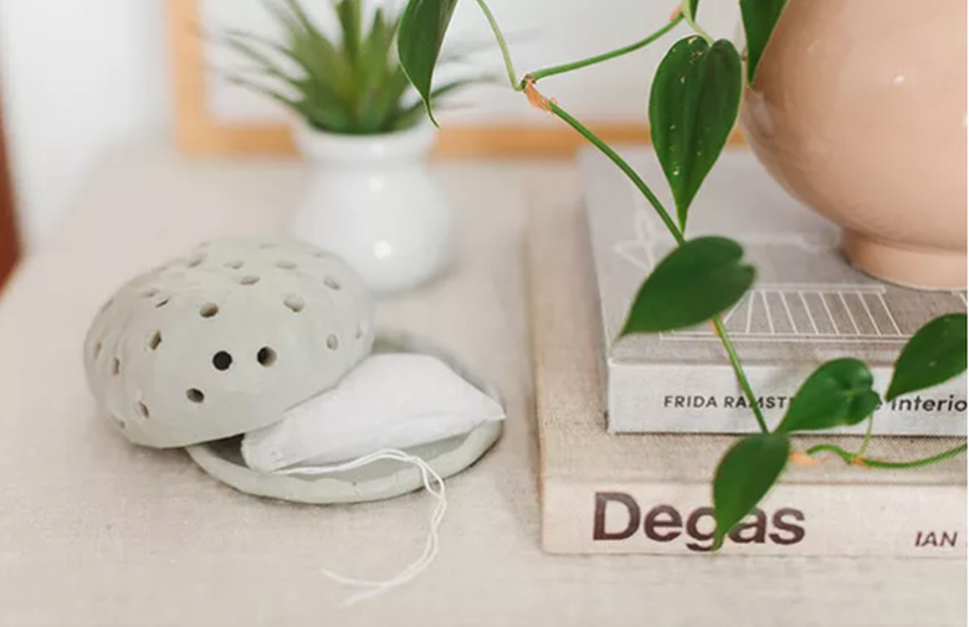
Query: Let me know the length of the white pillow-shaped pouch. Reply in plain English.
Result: close to 9.1 centimetres
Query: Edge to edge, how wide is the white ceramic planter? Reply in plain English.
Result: Something like 7.4 centimetres.
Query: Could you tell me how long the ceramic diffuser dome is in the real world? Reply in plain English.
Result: About 10.9 centimetres.
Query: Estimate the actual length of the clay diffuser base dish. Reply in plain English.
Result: Roughly 10.9 centimetres.
